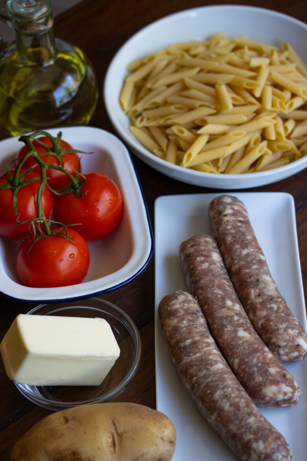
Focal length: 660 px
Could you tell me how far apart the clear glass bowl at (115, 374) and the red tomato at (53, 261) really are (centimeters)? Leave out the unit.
10.3
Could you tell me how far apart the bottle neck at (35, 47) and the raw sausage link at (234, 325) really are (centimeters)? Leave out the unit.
32.8
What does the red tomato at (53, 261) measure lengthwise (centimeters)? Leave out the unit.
5.9
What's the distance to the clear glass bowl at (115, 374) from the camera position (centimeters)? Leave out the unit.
52.6
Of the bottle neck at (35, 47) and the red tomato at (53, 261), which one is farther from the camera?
bottle neck
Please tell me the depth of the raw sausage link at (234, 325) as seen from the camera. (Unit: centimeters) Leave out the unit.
52.1
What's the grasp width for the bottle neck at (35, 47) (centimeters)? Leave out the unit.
3.7
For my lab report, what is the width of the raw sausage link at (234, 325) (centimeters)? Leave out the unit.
3.0
